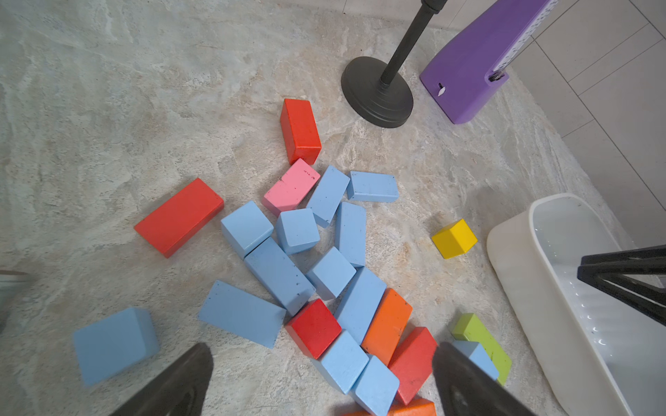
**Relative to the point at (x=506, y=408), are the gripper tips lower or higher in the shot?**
Higher.

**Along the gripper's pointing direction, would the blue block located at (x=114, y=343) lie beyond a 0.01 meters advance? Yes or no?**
Yes.

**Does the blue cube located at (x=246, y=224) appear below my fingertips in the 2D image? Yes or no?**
No.

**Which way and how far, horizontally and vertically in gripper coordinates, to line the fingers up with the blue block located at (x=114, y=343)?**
Left by 0.118 meters and down by 0.030 meters.

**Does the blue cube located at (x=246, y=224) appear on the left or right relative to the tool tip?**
Left.

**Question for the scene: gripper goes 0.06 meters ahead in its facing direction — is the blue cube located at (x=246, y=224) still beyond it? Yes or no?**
Yes.

